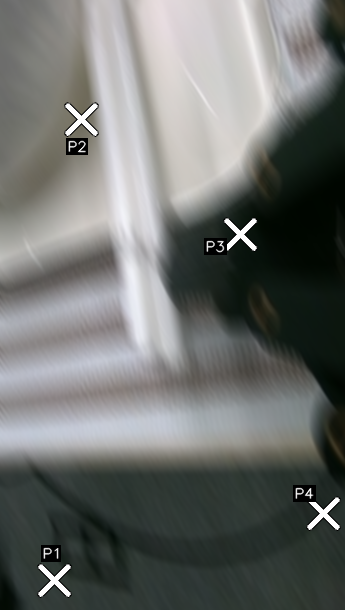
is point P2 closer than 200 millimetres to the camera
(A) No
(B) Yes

B

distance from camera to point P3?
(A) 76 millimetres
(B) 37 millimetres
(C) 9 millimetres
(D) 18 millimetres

A

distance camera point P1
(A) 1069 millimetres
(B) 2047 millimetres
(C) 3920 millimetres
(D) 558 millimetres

A

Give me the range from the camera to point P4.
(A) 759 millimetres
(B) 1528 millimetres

A

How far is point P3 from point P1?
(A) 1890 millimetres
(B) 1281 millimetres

B

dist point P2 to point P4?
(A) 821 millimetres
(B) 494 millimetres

A

